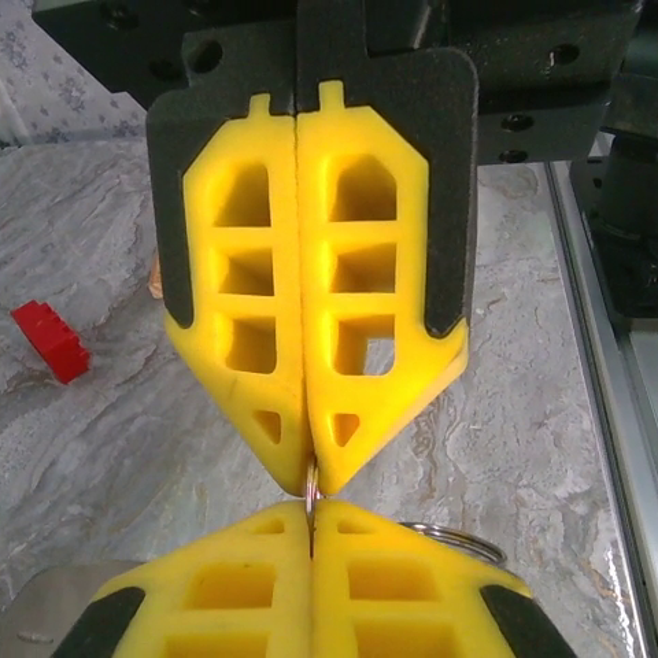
What's the red block's width? Round it. Spell it out.
Two centimetres
Find the depth of the red block. Round it. Spell it out.
Thirty-five centimetres
